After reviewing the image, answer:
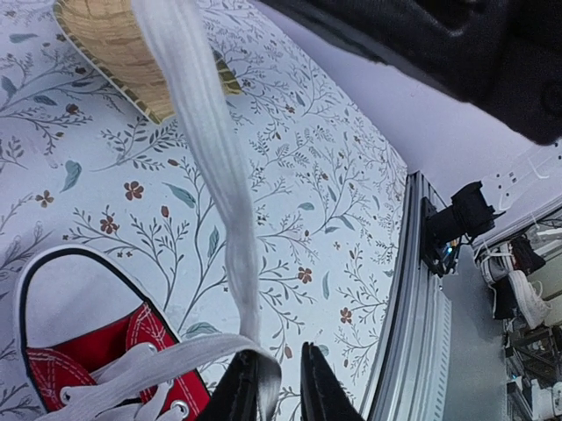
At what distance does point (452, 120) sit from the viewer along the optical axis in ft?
1.948

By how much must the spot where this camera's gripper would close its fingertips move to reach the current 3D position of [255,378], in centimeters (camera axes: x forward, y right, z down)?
(-2.1, -0.7, -0.5)

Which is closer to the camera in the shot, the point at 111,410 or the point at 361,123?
the point at 111,410

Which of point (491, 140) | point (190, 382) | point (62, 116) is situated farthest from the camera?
point (491, 140)

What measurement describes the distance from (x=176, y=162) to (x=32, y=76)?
0.529 ft

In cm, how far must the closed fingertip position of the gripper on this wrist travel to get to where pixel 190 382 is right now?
6.9

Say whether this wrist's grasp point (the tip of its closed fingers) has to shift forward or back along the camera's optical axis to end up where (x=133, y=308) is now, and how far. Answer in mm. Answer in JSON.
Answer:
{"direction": "forward", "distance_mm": 39}

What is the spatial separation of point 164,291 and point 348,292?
0.193 m

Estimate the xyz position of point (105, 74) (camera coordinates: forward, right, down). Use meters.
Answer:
(0.196, -0.138, -0.106)

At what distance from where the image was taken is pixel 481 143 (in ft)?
1.945

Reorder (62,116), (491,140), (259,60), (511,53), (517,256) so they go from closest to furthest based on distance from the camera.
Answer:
(511,53) < (62,116) < (259,60) < (491,140) < (517,256)

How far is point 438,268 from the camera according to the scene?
45.9 centimetres

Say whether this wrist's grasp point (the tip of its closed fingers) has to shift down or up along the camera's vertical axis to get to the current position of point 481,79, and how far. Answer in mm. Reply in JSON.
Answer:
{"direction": "up", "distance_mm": 78}

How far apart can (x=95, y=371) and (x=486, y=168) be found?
810 millimetres

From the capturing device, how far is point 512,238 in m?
0.654

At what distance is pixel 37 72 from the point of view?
18.8cm

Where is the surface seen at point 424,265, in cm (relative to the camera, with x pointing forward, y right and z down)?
(45.3, 24.3, 9.8)

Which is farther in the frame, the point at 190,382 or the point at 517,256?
the point at 517,256

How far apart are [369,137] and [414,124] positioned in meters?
0.158

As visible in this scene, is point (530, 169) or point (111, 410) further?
point (530, 169)

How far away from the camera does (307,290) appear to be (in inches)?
10.55

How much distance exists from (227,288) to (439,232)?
0.437 metres

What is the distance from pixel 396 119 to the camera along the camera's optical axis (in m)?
0.644

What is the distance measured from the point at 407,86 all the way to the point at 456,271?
0.417 m

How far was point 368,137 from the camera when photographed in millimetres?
568

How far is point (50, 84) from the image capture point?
19.3 cm

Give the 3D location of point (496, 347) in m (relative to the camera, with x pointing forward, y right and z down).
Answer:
(0.544, 0.534, 0.347)
